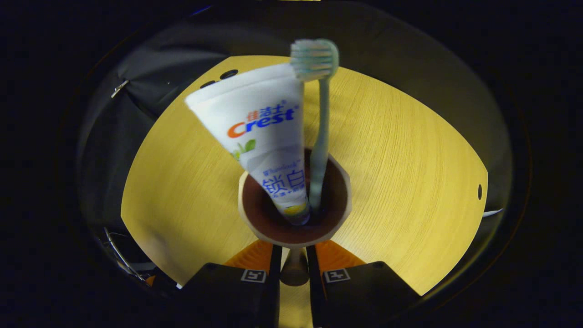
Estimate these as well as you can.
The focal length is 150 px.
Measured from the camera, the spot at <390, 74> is 19 centimetres away.
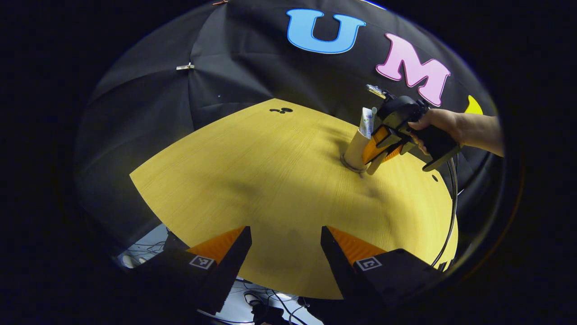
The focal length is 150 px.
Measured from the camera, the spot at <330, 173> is 33 centimetres away.
